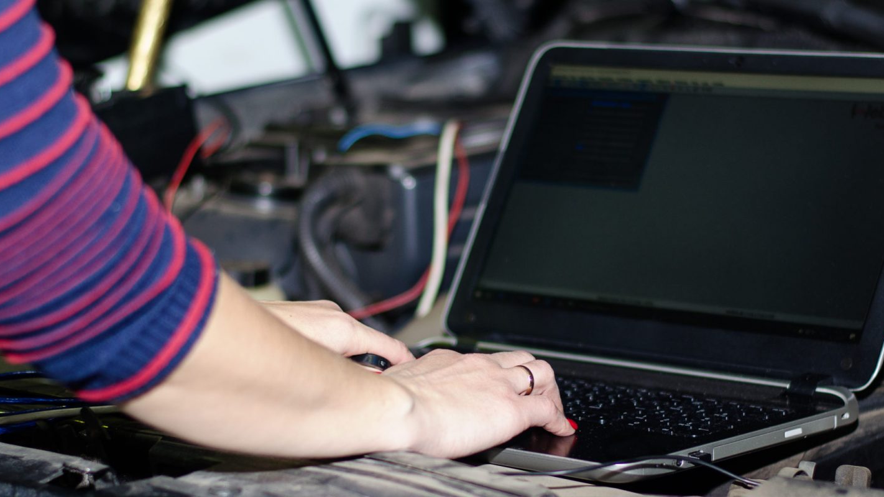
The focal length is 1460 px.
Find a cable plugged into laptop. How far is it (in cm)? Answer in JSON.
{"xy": [643, 463], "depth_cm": 82.1}
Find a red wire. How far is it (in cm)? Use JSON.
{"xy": [451, 230], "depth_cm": 126.3}
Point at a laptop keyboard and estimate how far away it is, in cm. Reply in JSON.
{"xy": [662, 410], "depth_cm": 92.0}
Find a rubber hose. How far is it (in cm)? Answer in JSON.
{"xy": [314, 236], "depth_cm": 123.7}
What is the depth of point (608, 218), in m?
1.036
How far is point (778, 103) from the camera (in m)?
1.012
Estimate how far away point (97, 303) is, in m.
0.674
